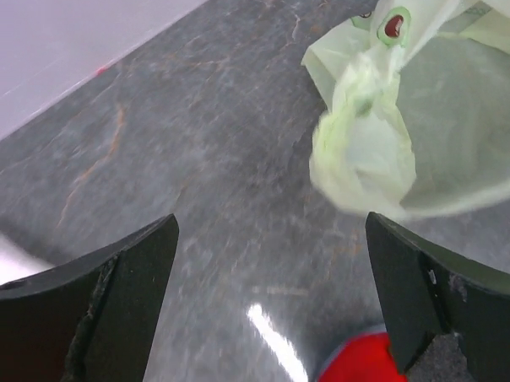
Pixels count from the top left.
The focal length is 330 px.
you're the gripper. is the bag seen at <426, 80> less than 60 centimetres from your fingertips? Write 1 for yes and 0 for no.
1
